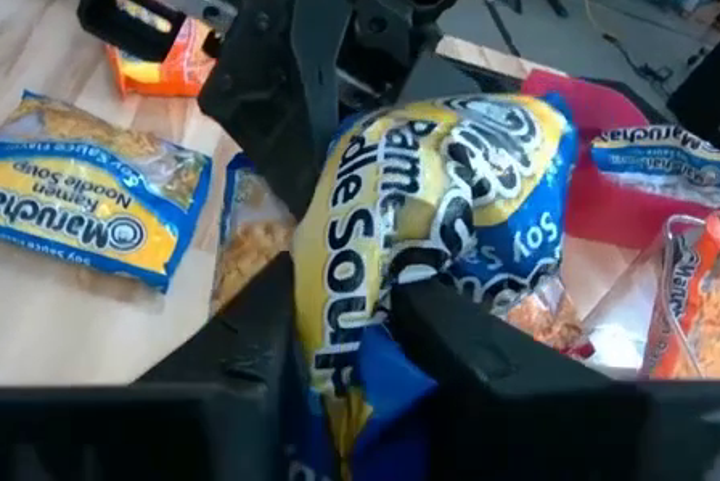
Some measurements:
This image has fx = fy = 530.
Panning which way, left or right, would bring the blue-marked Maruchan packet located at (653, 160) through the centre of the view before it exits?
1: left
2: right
2
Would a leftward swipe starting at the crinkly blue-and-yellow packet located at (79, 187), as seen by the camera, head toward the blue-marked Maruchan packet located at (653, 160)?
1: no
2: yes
1
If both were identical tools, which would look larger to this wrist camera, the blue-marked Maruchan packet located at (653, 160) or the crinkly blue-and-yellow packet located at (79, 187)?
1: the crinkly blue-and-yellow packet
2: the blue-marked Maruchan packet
1
